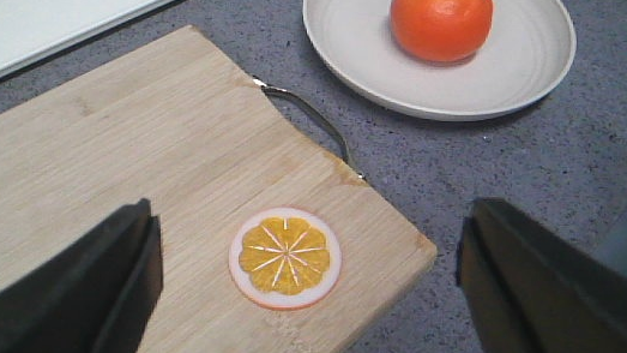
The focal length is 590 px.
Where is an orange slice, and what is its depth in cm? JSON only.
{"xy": [284, 258], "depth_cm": 30.8}
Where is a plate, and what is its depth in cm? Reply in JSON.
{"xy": [524, 58], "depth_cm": 44.7}
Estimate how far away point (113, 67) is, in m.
0.40
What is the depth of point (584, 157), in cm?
38.8
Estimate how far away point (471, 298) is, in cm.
11.3
